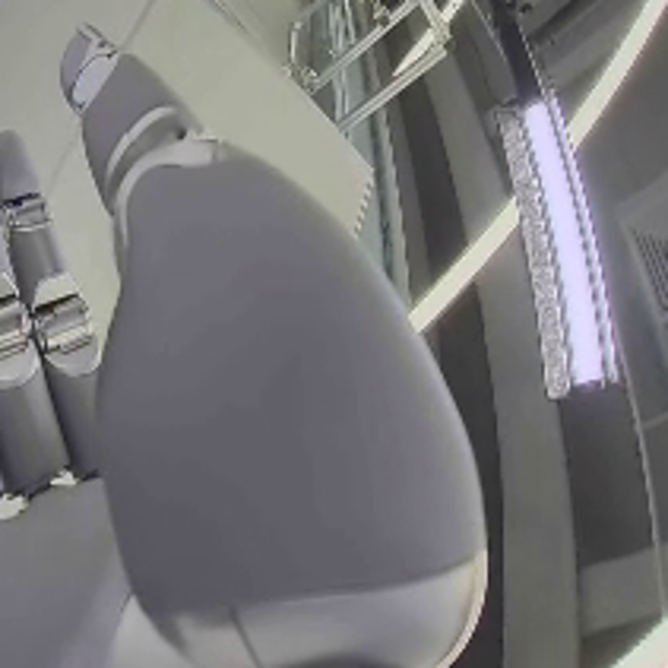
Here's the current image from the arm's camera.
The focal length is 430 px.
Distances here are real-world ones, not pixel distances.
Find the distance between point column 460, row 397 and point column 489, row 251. about 1.8 feet
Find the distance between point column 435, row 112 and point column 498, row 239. about 3.1 feet
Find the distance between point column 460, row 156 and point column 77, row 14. about 7.2 feet
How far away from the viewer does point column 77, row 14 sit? about 2.4 feet
